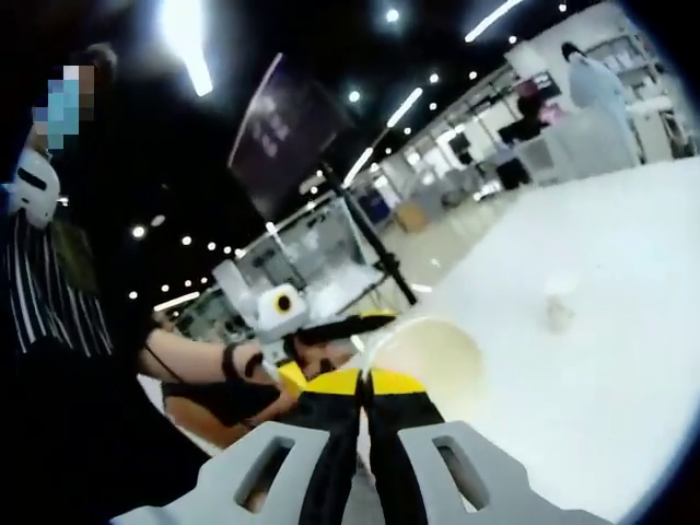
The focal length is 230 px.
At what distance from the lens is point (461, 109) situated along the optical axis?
4.368m

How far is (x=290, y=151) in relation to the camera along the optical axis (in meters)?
0.622

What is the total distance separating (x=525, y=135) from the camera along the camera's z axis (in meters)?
3.144

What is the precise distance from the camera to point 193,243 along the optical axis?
3830mm

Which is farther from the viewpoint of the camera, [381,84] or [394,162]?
[394,162]

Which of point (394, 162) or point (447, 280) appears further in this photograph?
point (394, 162)

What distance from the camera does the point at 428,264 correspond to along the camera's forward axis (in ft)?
11.443

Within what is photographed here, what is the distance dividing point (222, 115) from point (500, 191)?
16.722ft

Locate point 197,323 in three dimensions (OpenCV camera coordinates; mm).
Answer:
(-4428, 1529, 4994)

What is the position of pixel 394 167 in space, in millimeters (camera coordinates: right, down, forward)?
(829, -2521, 5537)

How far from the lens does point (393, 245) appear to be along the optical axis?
575.8 cm

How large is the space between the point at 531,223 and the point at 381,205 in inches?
211.60

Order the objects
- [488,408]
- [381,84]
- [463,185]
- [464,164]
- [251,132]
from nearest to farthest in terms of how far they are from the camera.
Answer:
[488,408], [251,132], [381,84], [464,164], [463,185]

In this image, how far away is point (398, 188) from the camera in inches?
222.10

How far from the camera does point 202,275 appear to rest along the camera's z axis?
5155 millimetres

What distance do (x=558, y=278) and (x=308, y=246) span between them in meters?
6.034

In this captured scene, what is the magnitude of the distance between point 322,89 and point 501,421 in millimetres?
755
